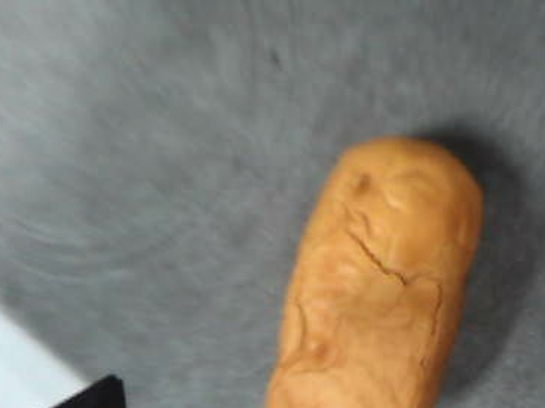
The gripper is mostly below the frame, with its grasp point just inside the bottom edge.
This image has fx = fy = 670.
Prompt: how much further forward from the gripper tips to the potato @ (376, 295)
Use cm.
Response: About 5.0 cm.

